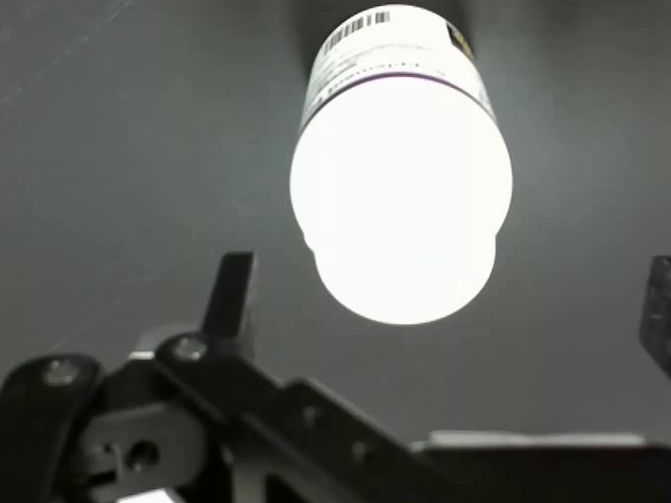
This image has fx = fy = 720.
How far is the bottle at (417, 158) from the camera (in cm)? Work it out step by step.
Real size ≈ 5.2 cm
Edge pixels: (292, 205), (499, 129)
Size in pixels = sqrt((499 - 292)^2 + (205 - 129)^2) = 221 px
Depth = focal length * real size / size in pixels = 720 * 5.2 / 221 = 16.9 cm
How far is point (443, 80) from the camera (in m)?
0.175
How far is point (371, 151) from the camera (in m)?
0.164
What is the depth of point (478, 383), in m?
0.314
